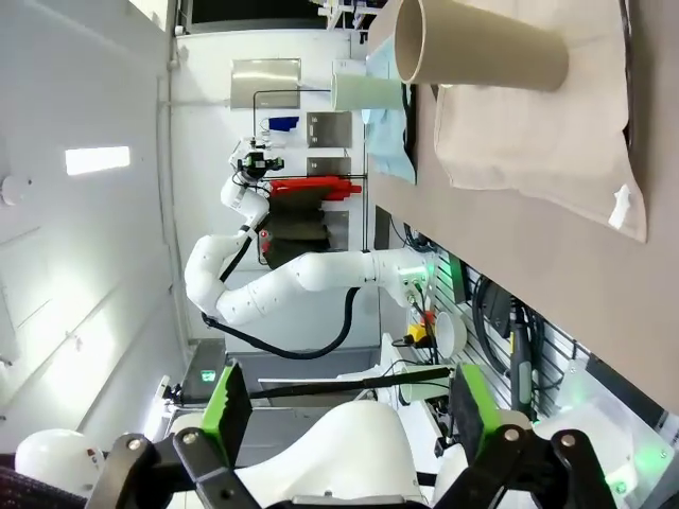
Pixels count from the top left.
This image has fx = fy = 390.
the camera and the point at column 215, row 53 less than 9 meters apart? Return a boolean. true
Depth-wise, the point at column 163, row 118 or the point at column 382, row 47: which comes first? the point at column 382, row 47
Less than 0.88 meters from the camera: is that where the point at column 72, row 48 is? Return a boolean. false
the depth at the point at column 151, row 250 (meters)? 3.65 meters
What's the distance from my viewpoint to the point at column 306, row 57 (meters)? 3.94 meters
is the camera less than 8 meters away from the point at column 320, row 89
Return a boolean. true
